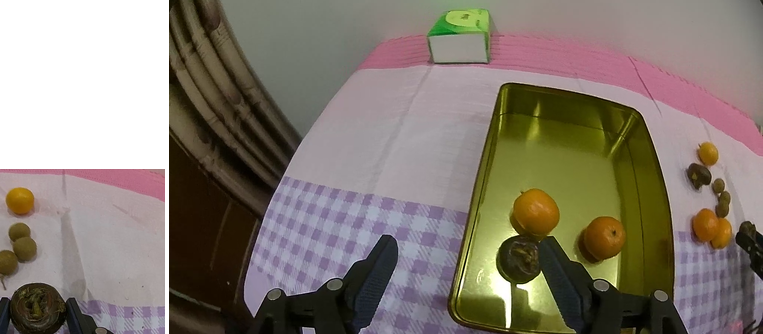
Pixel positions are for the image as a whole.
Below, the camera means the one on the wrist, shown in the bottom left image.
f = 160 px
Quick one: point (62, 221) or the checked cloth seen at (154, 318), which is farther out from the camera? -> Point (62, 221), I'd say.
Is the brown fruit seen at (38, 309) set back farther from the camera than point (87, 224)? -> no
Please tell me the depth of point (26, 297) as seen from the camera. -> The camera is 10.1 centimeters from point (26, 297).
